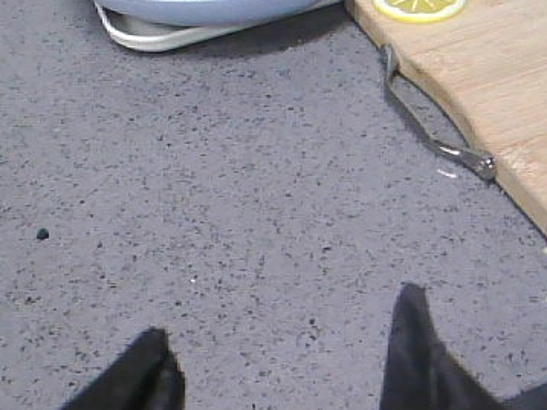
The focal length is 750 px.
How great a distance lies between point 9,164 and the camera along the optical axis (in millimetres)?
410

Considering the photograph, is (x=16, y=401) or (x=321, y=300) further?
(x=321, y=300)

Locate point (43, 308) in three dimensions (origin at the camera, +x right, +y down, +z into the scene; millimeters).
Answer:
(-103, 46, 339)

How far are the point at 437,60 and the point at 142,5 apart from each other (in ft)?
0.561

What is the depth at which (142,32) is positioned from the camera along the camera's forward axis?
47.1 centimetres

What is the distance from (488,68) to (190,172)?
6.78 inches

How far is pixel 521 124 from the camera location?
376mm

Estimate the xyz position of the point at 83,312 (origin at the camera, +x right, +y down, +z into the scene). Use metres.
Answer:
(-0.084, 0.048, 0.335)

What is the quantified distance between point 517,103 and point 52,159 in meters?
0.248

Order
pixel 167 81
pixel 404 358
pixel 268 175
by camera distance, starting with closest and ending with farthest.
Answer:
pixel 404 358 → pixel 268 175 → pixel 167 81

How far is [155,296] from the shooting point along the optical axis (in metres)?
0.339

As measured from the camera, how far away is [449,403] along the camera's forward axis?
0.094 m

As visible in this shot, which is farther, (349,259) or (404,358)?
(349,259)

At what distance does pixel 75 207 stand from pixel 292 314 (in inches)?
5.16

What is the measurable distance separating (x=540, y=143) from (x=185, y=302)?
18.8 cm

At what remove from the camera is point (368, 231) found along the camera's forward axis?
356mm

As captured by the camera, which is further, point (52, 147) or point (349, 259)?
point (52, 147)

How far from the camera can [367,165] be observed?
38.7 cm

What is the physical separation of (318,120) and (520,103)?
10.7 cm

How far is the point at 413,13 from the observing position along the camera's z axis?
447mm

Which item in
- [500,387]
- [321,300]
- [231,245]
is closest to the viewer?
[500,387]

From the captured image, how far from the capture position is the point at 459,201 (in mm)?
365

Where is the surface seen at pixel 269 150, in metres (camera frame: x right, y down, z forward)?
(-0.002, -0.029, 0.402)
